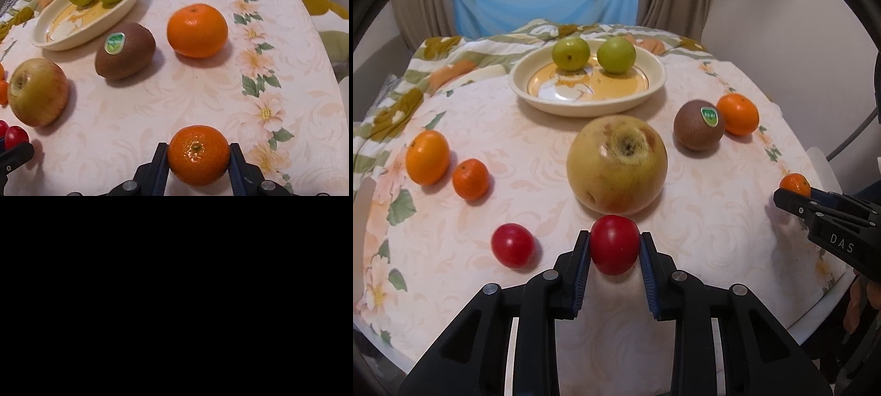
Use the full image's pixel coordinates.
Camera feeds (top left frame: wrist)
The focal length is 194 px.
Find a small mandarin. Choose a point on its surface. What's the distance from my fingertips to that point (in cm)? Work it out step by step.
Where the fingertips would meet: at (199, 153), depth: about 12.9 cm
Small mandarin: at (198, 158), depth: about 10.2 cm
Ahead = object depth - fingertip depth = 10.2 - 12.9 = -2.7 cm
Right of the fingertips: about 0.0 cm
Down from the fingertips: about -0.5 cm
Distance = sqrt(ahead^2 + right^2 + down^2) = sqrt((-2.7)^2 + 0.0^2 + (-0.5)^2) = 2.7 cm
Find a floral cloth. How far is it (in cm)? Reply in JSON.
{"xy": [263, 81], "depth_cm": 17.0}
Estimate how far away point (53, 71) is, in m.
0.146
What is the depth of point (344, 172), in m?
0.113
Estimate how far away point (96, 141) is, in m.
0.151
